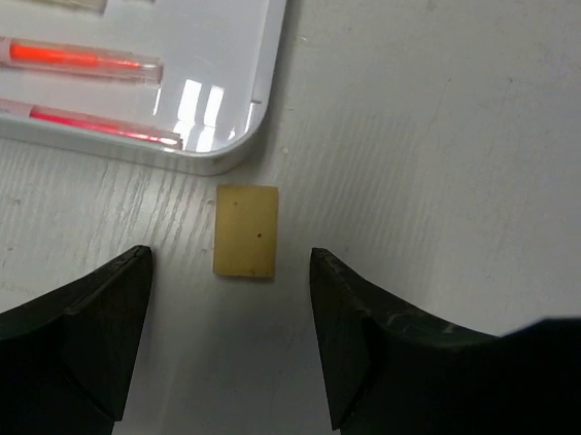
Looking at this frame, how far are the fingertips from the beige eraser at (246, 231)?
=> 1.4 cm
